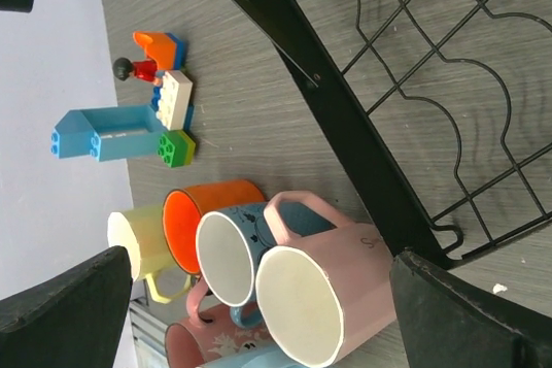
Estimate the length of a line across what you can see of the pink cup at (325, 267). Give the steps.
Physical span ≈ 12.1 cm
Edge pixels: (325, 202), (325, 366)
Apparent span = 366 − 202 = 164 px
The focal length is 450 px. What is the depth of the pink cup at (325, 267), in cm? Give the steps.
Distance from the camera = focal length × physical span / apparent span = 450 × 12.1 / 164 = 33.2 cm
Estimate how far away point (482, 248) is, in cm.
27.6
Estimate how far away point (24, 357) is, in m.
0.084
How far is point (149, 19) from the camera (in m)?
0.578
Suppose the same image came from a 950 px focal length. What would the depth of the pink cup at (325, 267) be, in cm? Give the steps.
Distance from the camera = focal length × physical span / apparent span = 950 × 12.1 / 164 = 70.1 cm
